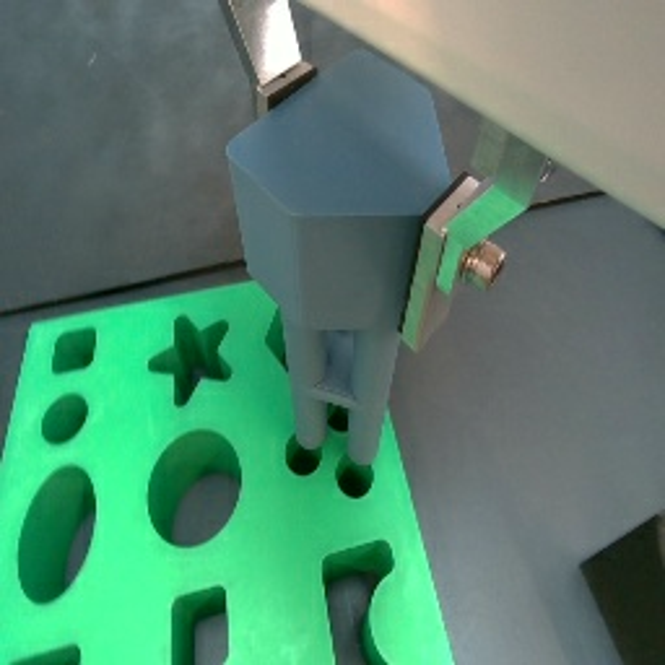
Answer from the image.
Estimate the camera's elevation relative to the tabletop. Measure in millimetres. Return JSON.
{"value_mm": 274}
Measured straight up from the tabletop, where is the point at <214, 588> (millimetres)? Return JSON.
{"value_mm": 45}
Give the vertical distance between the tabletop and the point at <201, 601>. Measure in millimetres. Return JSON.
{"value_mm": 34}
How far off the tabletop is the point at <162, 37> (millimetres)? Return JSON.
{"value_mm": 116}
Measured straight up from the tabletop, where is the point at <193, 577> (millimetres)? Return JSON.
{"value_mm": 48}
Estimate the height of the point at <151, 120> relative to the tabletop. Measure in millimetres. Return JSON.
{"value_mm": 80}
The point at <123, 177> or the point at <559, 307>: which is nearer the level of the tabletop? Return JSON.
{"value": "point at <559, 307>"}
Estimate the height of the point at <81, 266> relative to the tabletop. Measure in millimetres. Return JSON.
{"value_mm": 17}
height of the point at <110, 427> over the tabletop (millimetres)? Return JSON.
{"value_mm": 47}
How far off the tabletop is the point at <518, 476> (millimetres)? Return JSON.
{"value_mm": 0}
